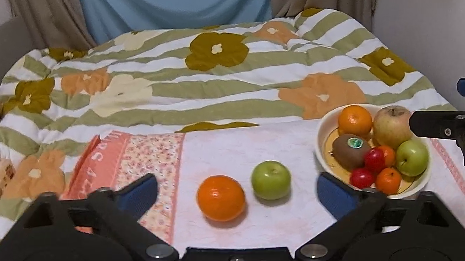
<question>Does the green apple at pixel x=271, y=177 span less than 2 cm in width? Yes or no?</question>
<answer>No.</answer>
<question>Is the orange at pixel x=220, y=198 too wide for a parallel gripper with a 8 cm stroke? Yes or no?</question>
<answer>No.</answer>
